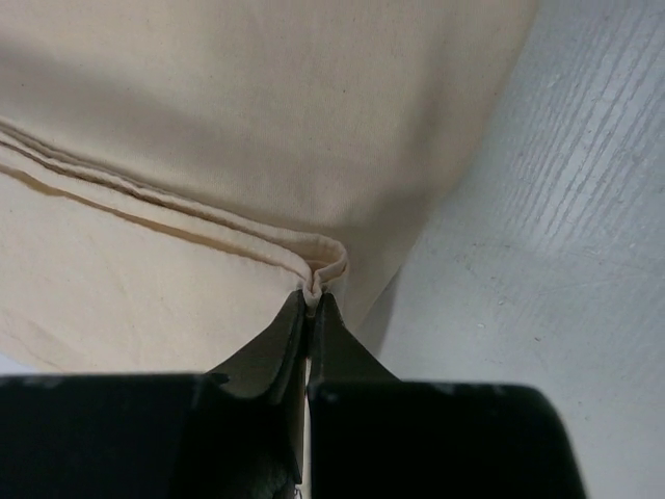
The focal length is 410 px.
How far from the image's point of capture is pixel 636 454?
207mm

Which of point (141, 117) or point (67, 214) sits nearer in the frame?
point (141, 117)

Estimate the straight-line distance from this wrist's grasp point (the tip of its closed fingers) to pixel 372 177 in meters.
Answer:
0.063

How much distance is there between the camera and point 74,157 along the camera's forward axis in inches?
8.67

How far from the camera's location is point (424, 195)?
0.580 feet

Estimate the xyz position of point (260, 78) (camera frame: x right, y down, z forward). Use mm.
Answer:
(-30, -76, 175)

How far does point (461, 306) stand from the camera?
0.198m

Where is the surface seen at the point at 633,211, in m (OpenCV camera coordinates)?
(0.115, -0.016, 0.153)

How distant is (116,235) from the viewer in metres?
0.234

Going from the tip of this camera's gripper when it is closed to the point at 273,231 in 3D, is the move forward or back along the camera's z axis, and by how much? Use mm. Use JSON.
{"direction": "forward", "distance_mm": 50}

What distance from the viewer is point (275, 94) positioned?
0.578ft

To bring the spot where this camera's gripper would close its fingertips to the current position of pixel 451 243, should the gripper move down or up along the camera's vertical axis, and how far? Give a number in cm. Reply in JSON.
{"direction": "up", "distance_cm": 2.2}

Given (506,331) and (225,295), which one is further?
(225,295)

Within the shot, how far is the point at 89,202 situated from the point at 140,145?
0.168 ft

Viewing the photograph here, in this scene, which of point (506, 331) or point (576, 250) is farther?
point (506, 331)

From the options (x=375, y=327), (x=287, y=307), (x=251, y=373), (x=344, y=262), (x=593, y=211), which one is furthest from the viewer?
(x=375, y=327)

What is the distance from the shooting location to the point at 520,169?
0.520 ft

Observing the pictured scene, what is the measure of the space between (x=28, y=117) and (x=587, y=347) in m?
0.307

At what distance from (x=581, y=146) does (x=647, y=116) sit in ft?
0.067

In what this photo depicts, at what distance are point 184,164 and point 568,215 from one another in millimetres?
176

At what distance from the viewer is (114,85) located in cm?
20.2

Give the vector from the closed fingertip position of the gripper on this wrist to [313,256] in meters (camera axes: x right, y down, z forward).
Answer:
(-0.003, -0.016, 0.048)

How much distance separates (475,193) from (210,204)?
0.417 feet

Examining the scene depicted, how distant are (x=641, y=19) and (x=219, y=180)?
174 millimetres

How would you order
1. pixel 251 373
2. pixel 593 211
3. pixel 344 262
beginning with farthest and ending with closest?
pixel 344 262 > pixel 593 211 > pixel 251 373

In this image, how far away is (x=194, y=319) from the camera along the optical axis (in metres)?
0.243

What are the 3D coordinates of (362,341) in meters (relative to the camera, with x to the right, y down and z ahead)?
(0.018, 0.049, 0.231)
